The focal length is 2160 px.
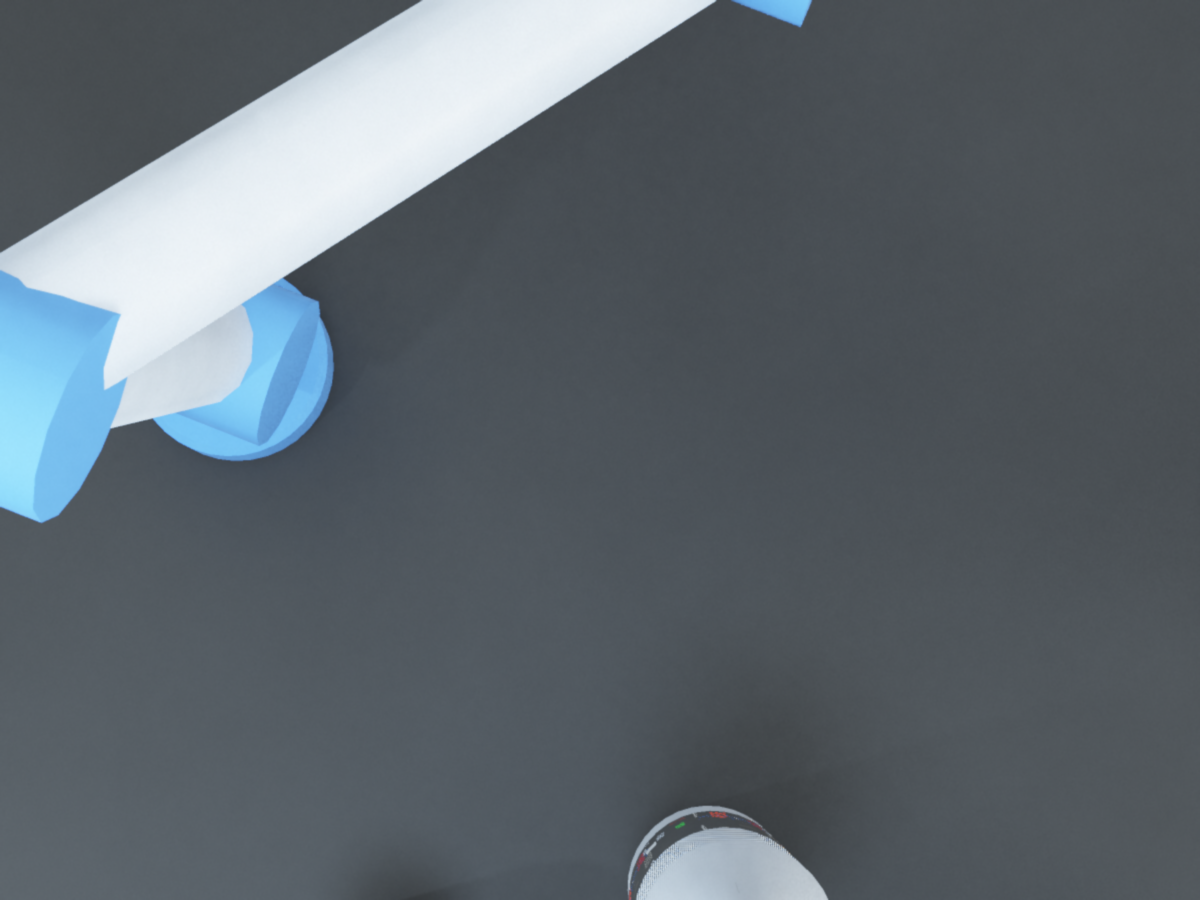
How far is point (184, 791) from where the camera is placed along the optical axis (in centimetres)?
117.6

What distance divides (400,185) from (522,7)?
0.084m

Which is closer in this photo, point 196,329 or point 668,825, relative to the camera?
point 196,329

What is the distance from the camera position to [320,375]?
116.5cm

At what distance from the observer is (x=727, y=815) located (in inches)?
43.59

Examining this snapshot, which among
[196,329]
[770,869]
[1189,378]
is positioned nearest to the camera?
[196,329]

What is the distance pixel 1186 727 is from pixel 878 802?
0.572 ft

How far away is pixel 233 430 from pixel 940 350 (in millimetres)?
394

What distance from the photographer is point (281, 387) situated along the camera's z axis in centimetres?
110.0

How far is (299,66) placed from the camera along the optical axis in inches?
47.86

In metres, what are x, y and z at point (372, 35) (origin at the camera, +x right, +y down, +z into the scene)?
(-0.087, -0.158, 0.821)

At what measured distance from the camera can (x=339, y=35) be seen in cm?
121.8

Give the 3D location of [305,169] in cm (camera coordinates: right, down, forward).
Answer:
(-10.7, -10.2, 78.6)

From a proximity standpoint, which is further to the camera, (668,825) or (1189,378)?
(1189,378)

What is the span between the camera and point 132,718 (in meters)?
1.180

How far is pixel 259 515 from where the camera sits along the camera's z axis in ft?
3.907

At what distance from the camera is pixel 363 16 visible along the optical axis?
1.219 m

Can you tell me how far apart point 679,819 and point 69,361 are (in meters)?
0.506

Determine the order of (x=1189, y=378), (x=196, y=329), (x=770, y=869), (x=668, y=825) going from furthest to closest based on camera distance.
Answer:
1. (x=1189, y=378)
2. (x=668, y=825)
3. (x=770, y=869)
4. (x=196, y=329)

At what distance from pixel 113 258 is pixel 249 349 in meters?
0.305

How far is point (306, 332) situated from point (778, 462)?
27.3 centimetres

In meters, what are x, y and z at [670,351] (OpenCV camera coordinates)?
(0.039, -0.055, 1.201)

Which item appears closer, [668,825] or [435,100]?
[435,100]
